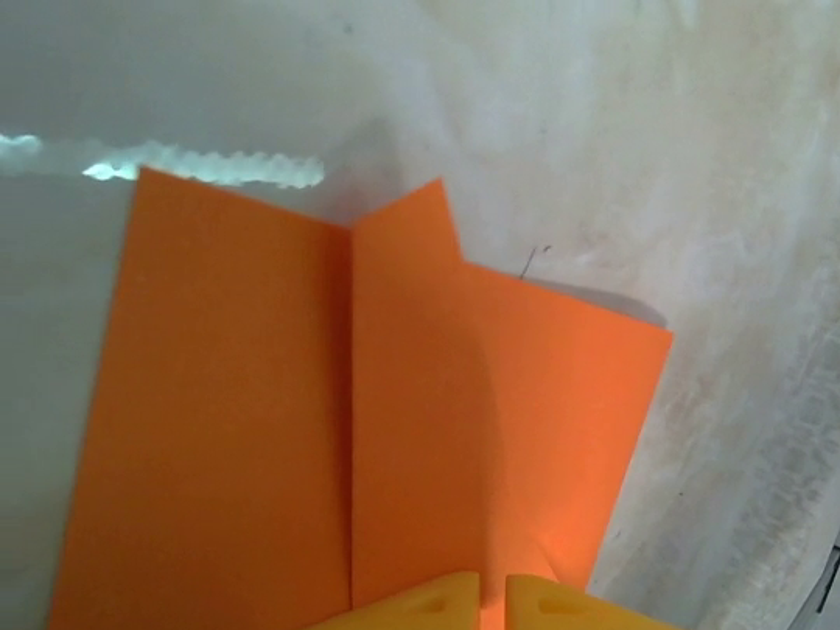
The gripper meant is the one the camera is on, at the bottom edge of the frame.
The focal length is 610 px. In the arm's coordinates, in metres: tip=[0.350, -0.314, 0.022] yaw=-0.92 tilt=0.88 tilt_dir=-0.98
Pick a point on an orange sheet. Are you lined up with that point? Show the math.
Orange sheet: at (206, 551)
Going straight down, the gripper lands at: (467, 585)
Gap right in the image ≈ -0.035 m
Gap up in the image ≈ 0.032 m
Image right, in the arm's axes = (cos(yaw), sin(yaw)) = (cos(-0.92), sin(-0.92)) = (0.606, -0.796)
Image up, in the arm's axes = (-sin(yaw), cos(yaw)) = (0.796, 0.606)
Move = gap right * image right + gap up * image up = -0.035 * (0.606, -0.796) + 0.032 * (0.796, 0.606) = (0.004, 0.047) m
Goal = tip + move = (0.350, -0.314) + (0.004, 0.047) = (0.354, -0.267) m
Length of the move = sqrt(0.004^2 + 0.047^2) = 0.047 m
Lined up (within 0.02 m)? 0.047 >= 0.02, so no
